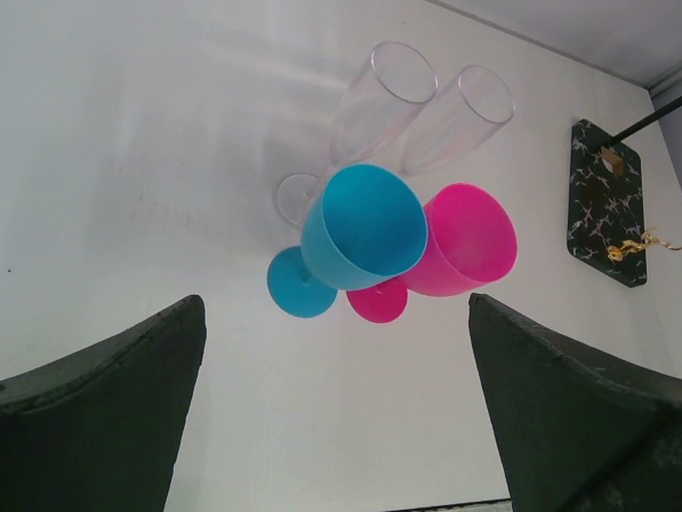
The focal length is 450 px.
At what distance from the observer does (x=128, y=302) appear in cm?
38.1

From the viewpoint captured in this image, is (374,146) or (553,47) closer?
(374,146)

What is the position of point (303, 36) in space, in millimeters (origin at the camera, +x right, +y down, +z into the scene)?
(-49, -283, 566)

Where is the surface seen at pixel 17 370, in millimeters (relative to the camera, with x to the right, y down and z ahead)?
(-245, 87, 335)

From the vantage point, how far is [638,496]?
69 millimetres

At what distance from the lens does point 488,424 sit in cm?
48.3

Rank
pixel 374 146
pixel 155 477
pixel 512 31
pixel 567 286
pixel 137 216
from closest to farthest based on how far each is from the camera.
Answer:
pixel 155 477
pixel 374 146
pixel 137 216
pixel 567 286
pixel 512 31

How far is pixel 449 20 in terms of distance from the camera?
2.313ft

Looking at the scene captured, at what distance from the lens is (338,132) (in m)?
0.36

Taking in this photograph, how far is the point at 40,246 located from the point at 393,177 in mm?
297

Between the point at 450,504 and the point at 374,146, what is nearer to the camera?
the point at 374,146

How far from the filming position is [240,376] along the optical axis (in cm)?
39.8

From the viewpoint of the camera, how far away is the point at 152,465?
10.7 centimetres

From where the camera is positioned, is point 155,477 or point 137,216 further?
point 137,216

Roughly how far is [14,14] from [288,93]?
27.6 centimetres

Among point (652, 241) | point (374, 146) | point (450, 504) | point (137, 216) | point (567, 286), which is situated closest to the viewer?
point (374, 146)

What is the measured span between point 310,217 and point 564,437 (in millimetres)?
249

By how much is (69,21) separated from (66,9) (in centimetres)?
1.5

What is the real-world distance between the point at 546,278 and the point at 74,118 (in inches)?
22.84

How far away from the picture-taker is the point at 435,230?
39.3 cm

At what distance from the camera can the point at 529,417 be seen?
4.02 inches

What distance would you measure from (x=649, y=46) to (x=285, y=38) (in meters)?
0.73

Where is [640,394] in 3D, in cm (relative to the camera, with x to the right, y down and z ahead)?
(4.5, 2.1, 6.6)
